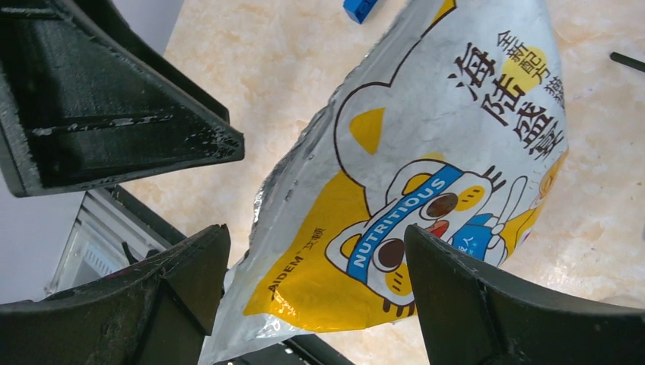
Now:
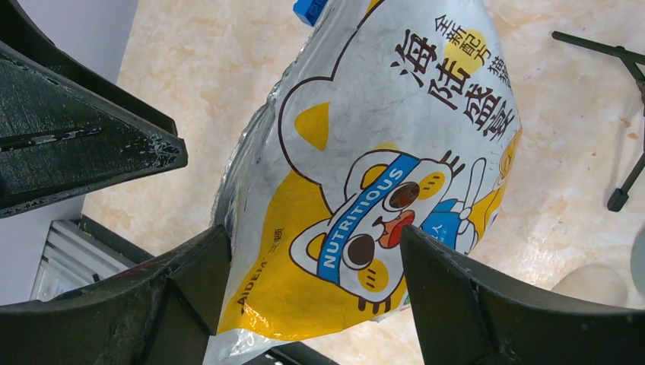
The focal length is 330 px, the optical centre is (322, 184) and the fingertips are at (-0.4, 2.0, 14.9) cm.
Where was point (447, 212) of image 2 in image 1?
[480, 226]
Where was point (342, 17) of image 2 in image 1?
[409, 26]
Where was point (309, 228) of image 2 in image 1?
[347, 228]
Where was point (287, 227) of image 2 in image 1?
[327, 225]
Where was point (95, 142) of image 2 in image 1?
[165, 129]
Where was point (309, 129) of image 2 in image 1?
[363, 132]
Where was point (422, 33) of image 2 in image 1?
[483, 47]
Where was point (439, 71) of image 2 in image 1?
[495, 86]
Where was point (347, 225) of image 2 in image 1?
[382, 228]
